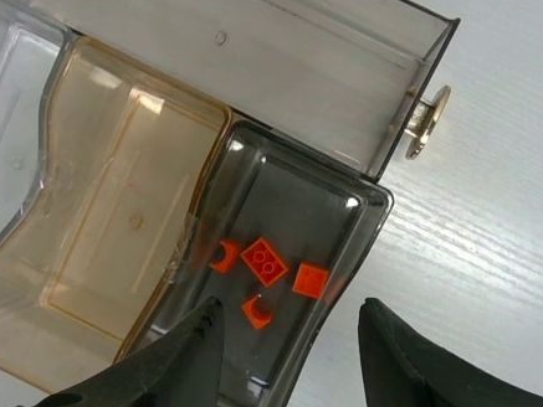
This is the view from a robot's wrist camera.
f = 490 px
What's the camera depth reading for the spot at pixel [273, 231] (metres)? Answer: 0.282 m
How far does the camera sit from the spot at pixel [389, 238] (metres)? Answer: 0.277 m
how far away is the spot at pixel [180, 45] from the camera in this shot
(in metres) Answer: 0.287 m
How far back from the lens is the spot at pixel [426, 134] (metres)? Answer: 0.230 m
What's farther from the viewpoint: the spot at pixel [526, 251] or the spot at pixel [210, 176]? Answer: the spot at pixel [526, 251]
